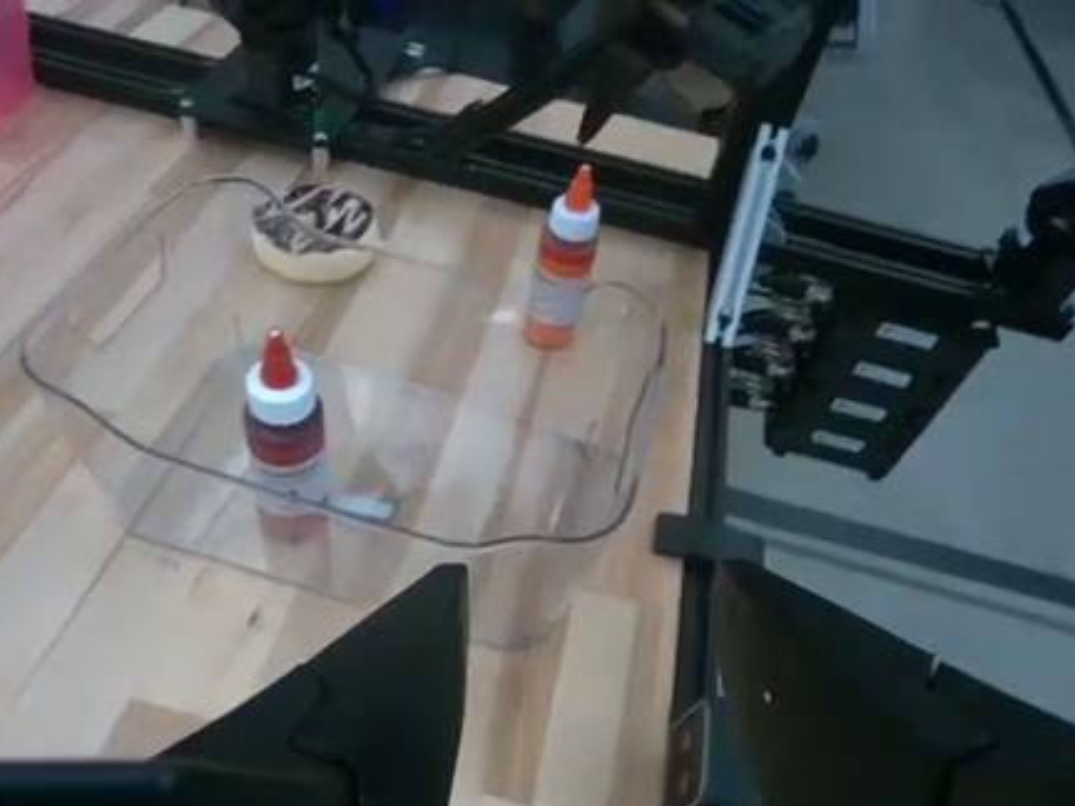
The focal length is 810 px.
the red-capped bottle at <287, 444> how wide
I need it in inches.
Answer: 1.3 inches.
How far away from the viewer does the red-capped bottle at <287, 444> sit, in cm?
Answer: 34.6 centimetres.
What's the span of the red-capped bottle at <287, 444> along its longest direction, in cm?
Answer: 8.8 centimetres.
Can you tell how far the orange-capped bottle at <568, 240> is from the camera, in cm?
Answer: 47.0 centimetres.
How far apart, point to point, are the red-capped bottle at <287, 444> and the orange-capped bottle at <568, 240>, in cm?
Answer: 21.5 centimetres.
